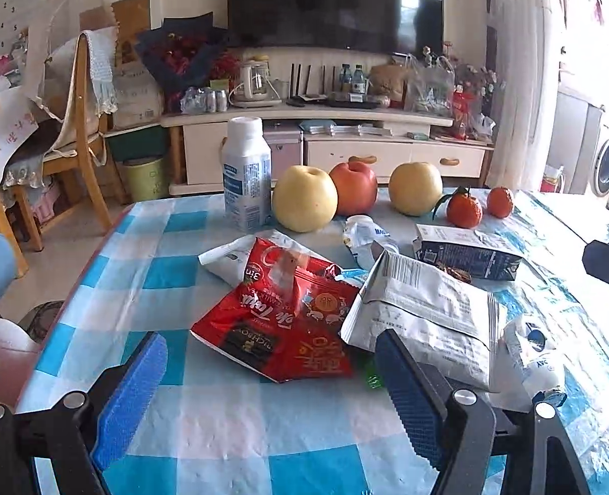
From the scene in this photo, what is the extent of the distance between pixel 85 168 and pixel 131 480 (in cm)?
125.9

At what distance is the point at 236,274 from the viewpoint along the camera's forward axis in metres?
0.282

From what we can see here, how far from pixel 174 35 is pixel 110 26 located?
0.390 m

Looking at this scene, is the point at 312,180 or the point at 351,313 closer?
the point at 351,313

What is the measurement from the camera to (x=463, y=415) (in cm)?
6.4

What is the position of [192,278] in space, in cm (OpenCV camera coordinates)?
(-11.2, 3.1, 29.8)

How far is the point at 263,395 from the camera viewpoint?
195 millimetres

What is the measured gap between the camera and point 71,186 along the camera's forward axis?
56.35 inches

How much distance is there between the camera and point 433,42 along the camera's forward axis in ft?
4.635

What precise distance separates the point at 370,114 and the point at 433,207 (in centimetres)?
111.9

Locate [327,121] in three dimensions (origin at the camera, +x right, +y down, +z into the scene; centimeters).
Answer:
(12.1, -61.0, 141.9)

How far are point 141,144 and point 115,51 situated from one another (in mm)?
546

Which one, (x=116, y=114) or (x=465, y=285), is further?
(x=116, y=114)

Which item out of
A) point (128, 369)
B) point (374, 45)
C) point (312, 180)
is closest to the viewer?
point (128, 369)

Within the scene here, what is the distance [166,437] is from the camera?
157mm

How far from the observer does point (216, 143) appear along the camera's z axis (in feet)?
4.207

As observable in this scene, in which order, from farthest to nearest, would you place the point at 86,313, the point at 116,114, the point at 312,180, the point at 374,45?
the point at 374,45 > the point at 116,114 > the point at 312,180 > the point at 86,313

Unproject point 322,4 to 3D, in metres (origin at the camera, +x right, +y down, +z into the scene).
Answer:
(0.126, -1.239, 1.232)

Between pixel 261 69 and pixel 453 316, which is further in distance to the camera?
pixel 261 69

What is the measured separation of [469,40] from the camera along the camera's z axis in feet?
4.756

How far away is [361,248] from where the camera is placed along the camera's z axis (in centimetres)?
31.5

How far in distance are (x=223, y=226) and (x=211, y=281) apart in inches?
4.40

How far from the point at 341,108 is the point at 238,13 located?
2.322 feet
